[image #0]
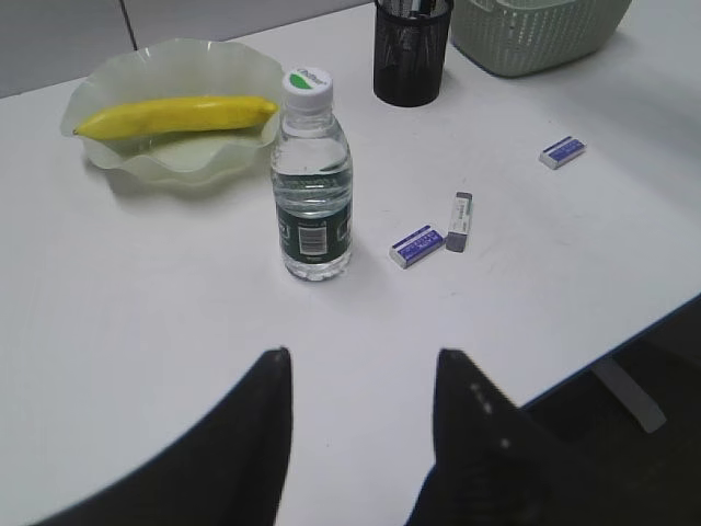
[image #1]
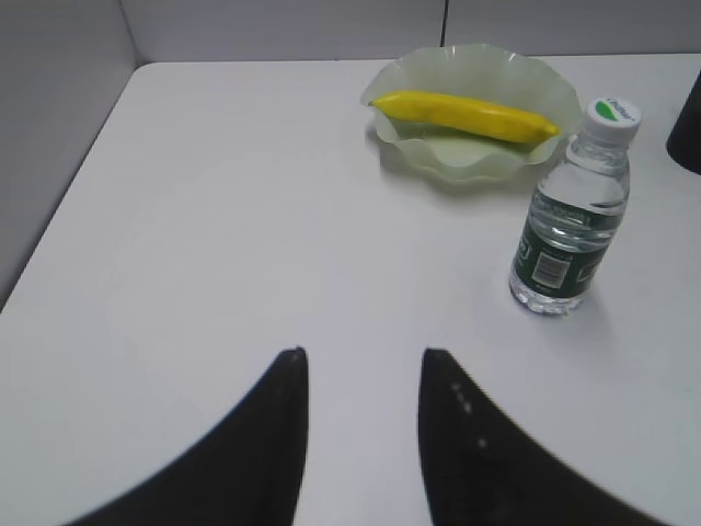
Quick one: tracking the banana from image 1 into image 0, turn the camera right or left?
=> Left
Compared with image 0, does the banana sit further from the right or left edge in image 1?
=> Left
